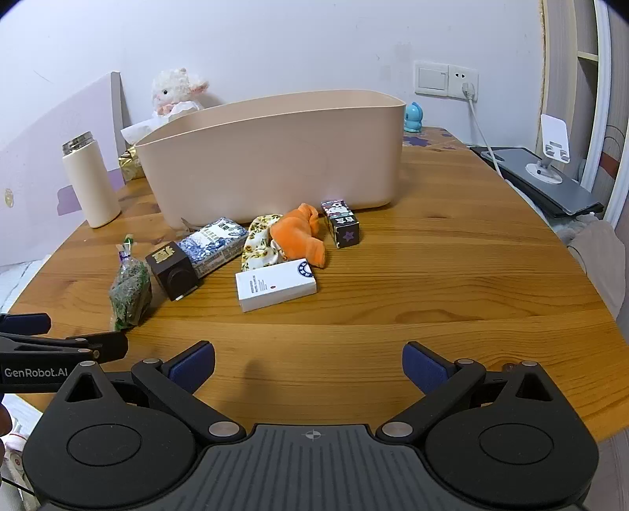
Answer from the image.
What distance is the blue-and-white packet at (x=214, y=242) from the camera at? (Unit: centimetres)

25.5 cm.

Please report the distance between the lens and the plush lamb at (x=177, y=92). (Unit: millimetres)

523 mm.

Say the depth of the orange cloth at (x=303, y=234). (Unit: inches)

9.5 in.

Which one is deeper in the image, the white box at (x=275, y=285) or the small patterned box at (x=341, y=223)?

The small patterned box.

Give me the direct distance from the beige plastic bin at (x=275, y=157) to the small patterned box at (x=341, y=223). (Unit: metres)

0.086 m.

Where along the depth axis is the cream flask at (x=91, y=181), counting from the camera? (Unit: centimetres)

33.3 cm.

